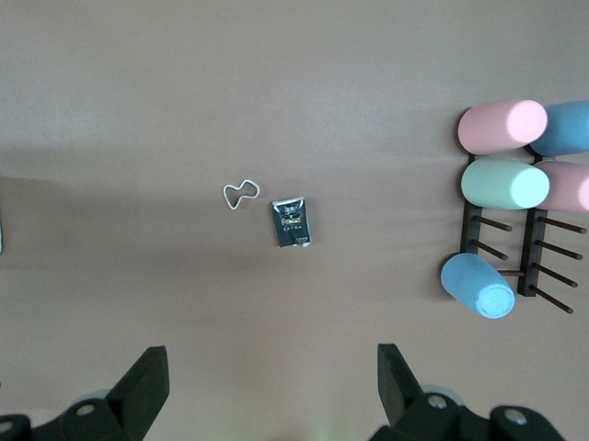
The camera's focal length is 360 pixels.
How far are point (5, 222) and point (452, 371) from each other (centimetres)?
81.9
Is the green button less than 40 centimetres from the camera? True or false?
Not in frame
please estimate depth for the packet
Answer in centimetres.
56.3
